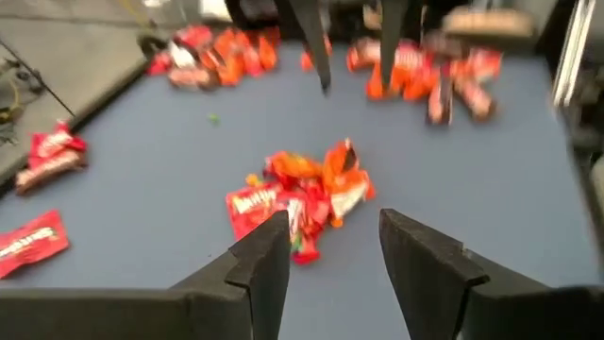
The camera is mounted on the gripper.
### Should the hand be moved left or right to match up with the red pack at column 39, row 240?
Should be left.

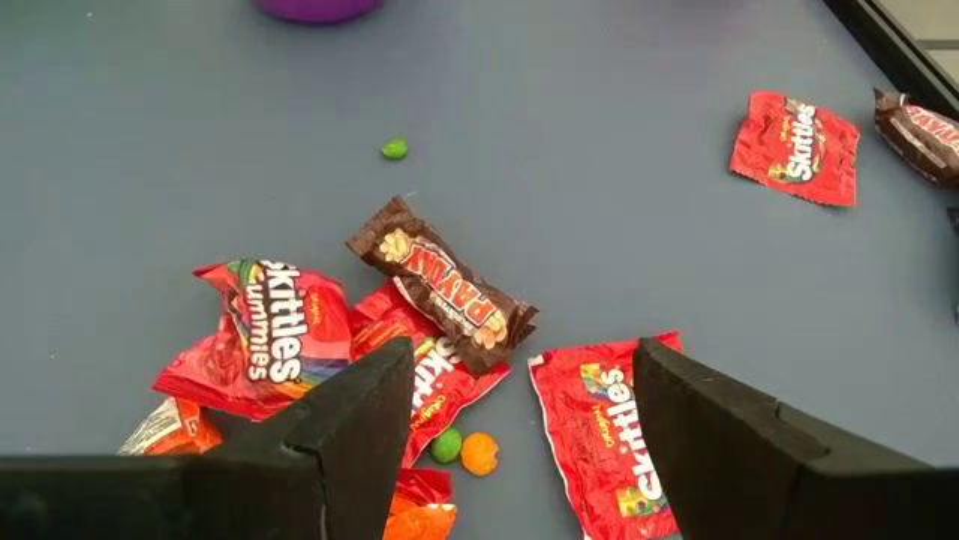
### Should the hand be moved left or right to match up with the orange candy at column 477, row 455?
Should be left.

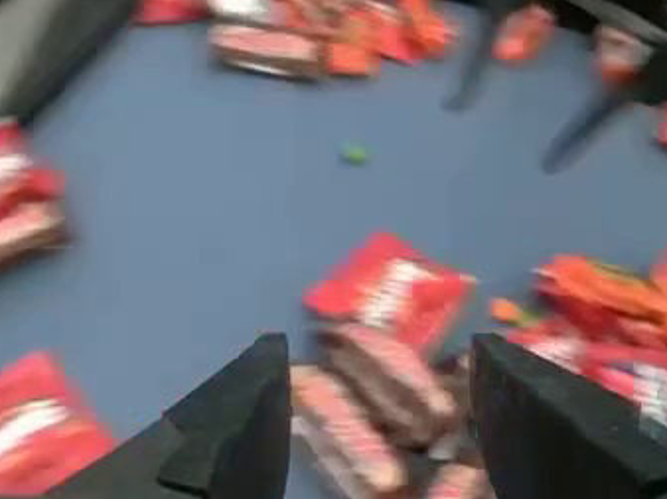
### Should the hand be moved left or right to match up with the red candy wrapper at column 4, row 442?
Should be left.

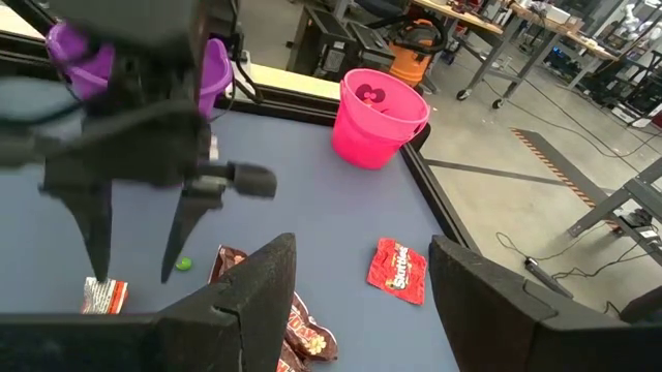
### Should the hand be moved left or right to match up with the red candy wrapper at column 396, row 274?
Should be right.

